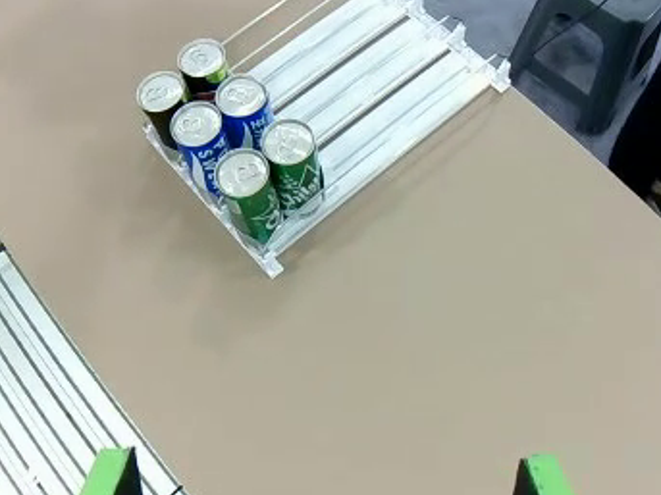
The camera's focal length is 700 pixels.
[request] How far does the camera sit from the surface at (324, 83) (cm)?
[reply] 83.6cm
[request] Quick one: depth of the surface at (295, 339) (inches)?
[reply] 28.5in
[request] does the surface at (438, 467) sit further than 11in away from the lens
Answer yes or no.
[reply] yes
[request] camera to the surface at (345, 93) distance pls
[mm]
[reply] 829mm
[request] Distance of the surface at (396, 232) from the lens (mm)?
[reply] 760mm
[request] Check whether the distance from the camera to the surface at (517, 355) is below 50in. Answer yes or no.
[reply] yes
